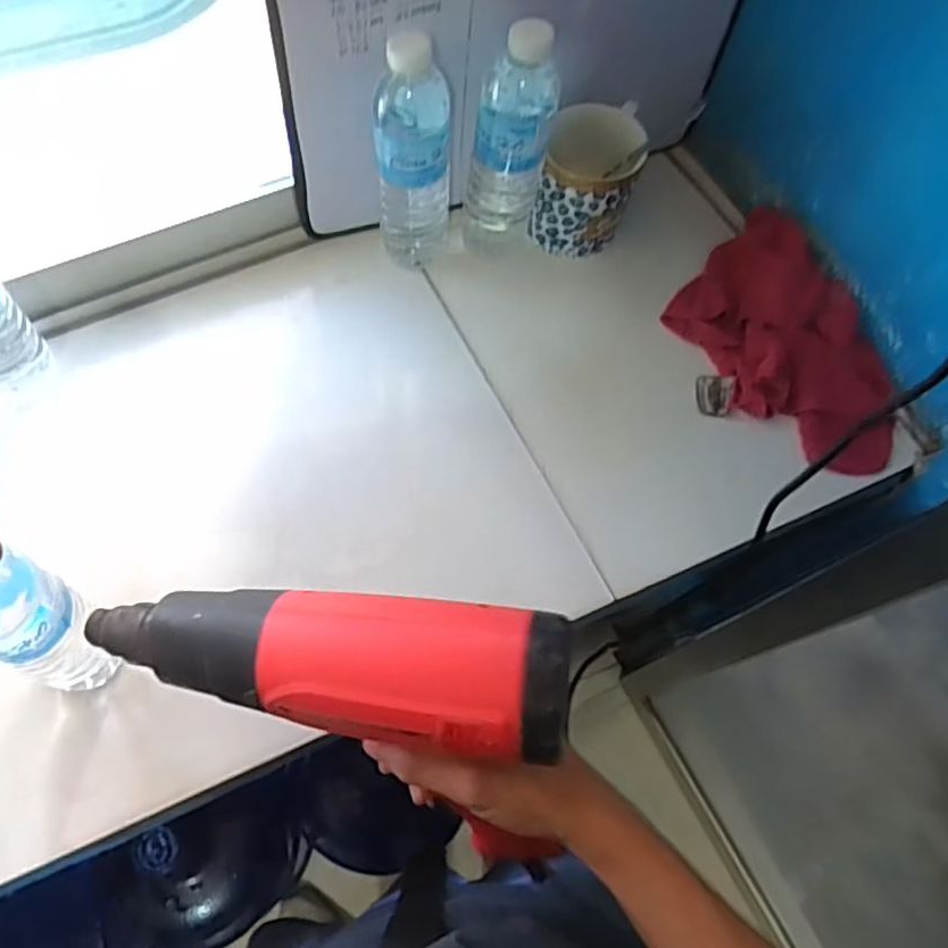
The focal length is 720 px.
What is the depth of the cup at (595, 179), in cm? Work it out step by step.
Endpoints: (606, 104), (571, 257)
Real size ~ 14.1 cm
Size in pixels = sqrt((606 - 571)**2 + (257 - 104)**2) = 157 px
Depth = focal length * real size / size in pixels = 720 * 14.1 / 157 = 64.7 cm
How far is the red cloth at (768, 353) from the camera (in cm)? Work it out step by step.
Endpoints: (712, 250), (888, 462)
Real size ~ 23.8 cm
Size in pixels = sqrt((888 - 712)**2 + (462 - 250)**2) = 276 px
Depth = focal length * real size / size in pixels = 720 * 23.8 / 276 = 62.1 cm
